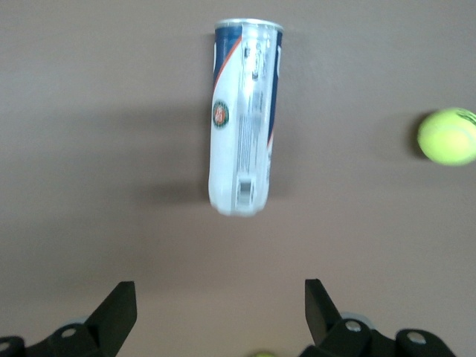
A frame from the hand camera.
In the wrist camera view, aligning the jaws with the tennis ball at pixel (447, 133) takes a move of 25 cm right and 9 cm up.
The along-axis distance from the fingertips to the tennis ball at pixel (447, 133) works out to 17 cm.
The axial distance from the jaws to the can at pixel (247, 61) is 14 cm.
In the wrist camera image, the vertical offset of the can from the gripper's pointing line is 16 cm up.
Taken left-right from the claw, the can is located 2 cm right.
